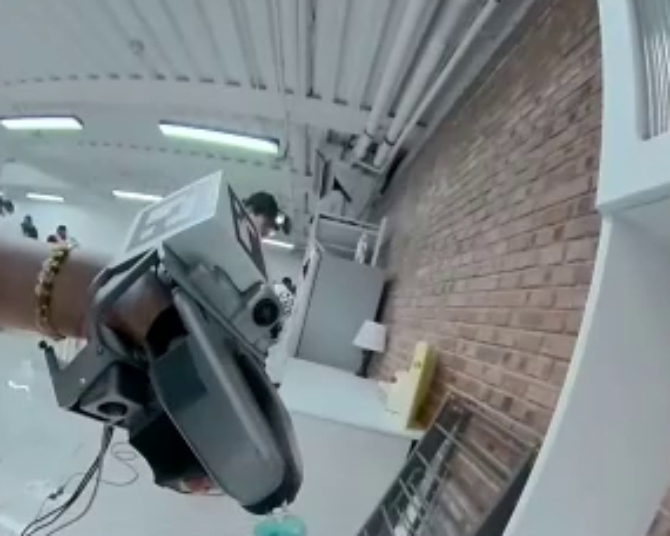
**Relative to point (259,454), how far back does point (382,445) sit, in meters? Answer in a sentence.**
It's 1.02 m farther away.

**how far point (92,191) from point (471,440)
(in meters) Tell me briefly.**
About 4.75 m apart.

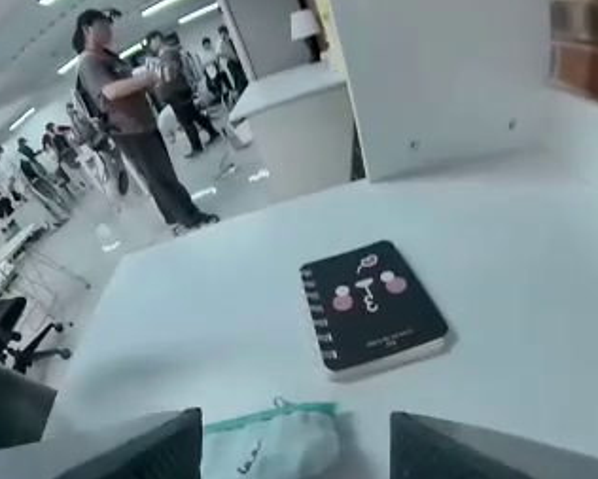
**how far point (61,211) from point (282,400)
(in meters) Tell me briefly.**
About 5.21 m apart.

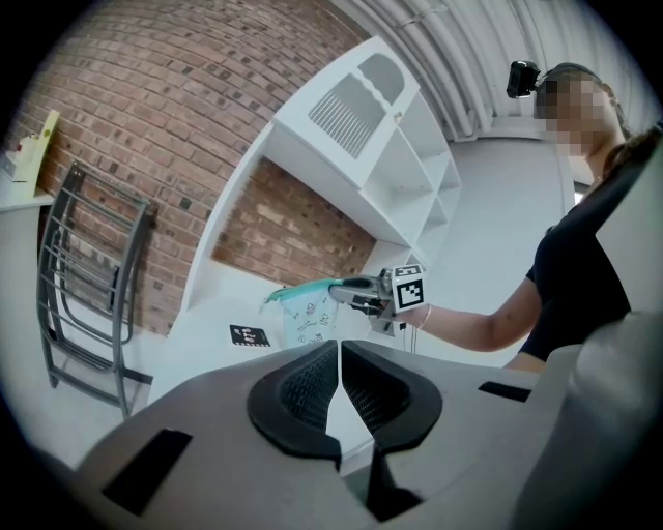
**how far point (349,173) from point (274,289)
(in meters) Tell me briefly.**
About 0.52 m apart.

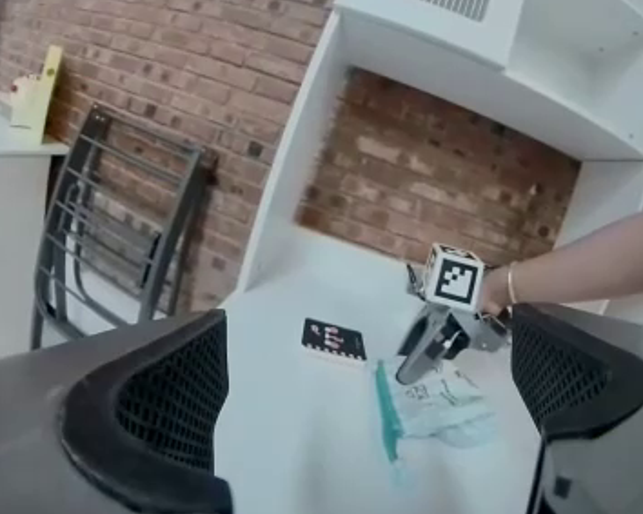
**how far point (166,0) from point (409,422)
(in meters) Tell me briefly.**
About 1.19 m apart.

